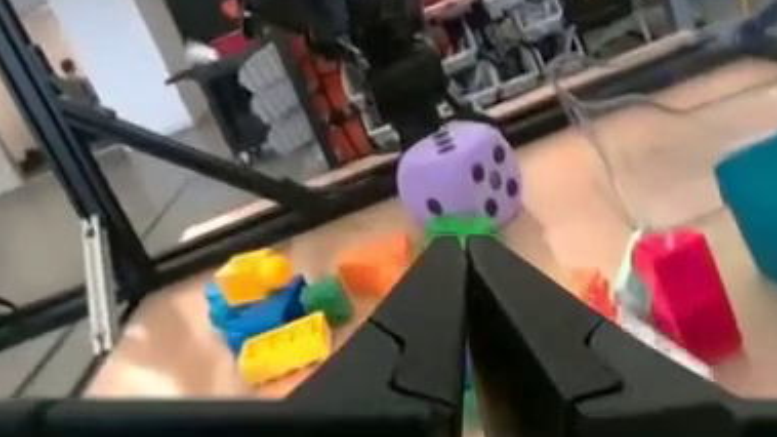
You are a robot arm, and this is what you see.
To aim the arm at the green brick at (324,298), jog it 6.6 cm to the left and 23.1 cm down.
Straight-line range from the fingertips to the purple die at (458,171): 43.3 cm.
The horizontal offset in the image from the tool tip to the orange brick at (376,259) is 2.7 cm to the left.
Projected onto the approach axis, the distance from the fingertips to the orange brick at (376,259) comes to 36.9 cm.
